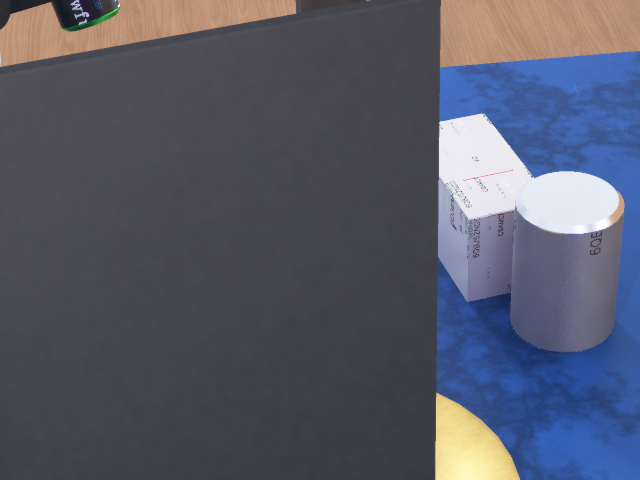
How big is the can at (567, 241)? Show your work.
True size ≈ 12.7 cm
Opposite edges: (561, 352), (571, 171)
Apparent size = √((571 − 561)² + (352 − 171)²) = 181 px
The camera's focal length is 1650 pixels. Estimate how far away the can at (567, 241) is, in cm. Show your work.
Distance = focal length × true size ÷ apparent size = 1650 × 12.7 ÷ 181 = 115.8 cm
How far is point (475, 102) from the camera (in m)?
1.443
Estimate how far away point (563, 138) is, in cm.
139.0
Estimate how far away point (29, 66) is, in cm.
64.3
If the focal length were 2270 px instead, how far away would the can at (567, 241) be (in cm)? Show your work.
Distance = focal length × true size ÷ apparent size = 2270 × 12.7 ÷ 181 = 159.3 cm
